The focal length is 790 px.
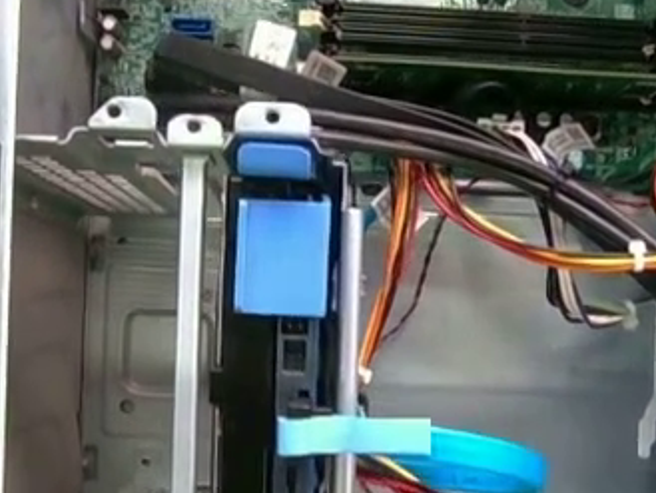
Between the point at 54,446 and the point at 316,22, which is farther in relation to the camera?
the point at 316,22

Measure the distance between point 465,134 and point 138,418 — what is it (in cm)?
17.6

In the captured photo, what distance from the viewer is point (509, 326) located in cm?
34.2

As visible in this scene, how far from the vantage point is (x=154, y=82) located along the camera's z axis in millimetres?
297

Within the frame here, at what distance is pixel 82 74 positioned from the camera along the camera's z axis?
1.024 ft

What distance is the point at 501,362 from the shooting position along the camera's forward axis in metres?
0.340

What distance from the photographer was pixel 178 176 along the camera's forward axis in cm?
22.9

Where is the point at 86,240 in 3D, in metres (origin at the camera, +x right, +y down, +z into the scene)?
(-0.099, -0.002, 0.326)

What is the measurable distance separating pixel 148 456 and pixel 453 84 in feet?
0.637

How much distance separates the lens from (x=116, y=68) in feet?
1.071

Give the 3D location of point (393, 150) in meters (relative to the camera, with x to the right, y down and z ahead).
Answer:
(0.021, -0.031, 0.260)

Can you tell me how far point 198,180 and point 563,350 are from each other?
0.214 m

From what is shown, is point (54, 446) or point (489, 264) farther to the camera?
point (489, 264)

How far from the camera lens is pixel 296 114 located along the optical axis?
0.183 metres

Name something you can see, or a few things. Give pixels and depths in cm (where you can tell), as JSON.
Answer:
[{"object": "blue flat cable", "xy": [443, 458]}, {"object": "disk", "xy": [278, 254], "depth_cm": 18.2}]

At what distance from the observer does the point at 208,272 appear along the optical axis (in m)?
0.189

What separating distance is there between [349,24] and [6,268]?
196mm
